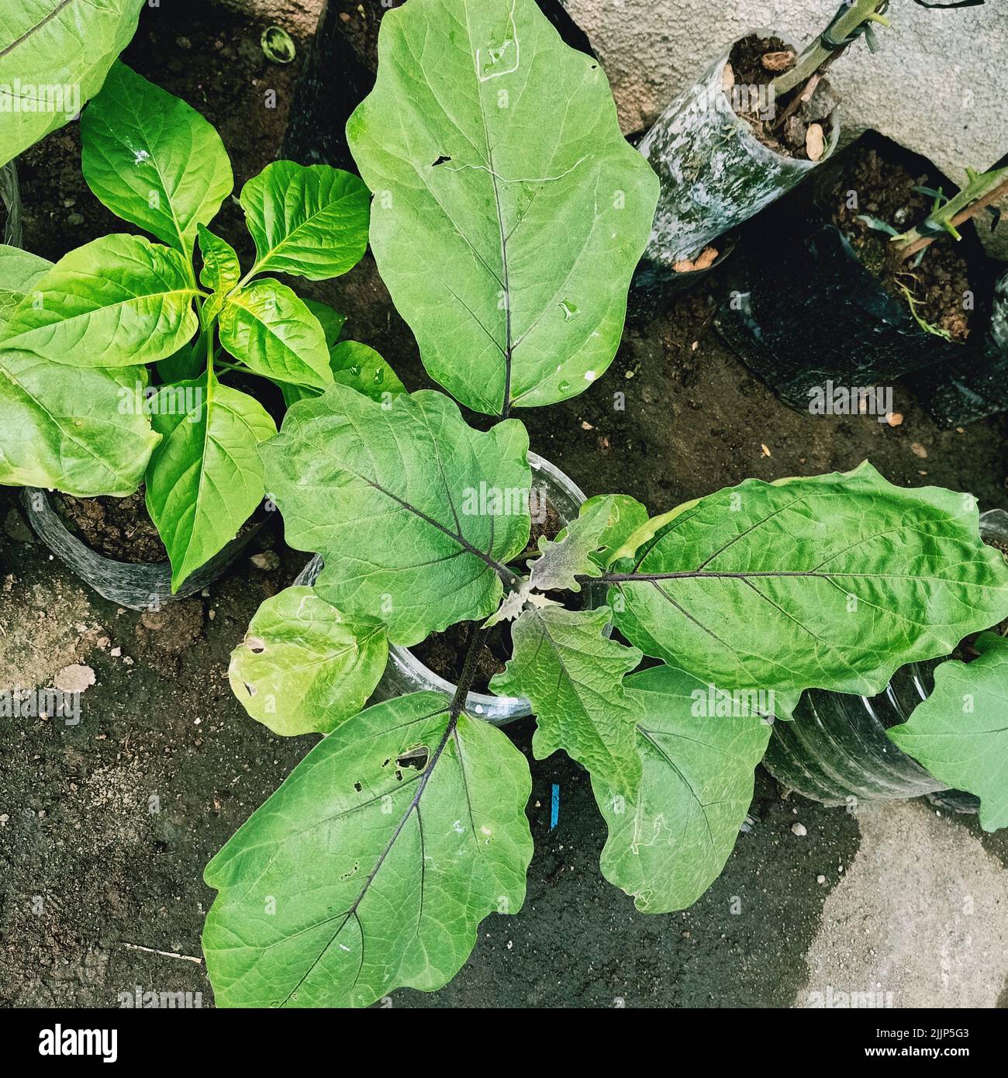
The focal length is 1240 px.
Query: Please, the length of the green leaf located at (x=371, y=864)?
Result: About 13.9 centimeters.
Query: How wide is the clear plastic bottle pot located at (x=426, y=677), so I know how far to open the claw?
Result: About 10.5 centimeters, judging by the image.
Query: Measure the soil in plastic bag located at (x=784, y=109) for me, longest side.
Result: close to 6.1 centimeters
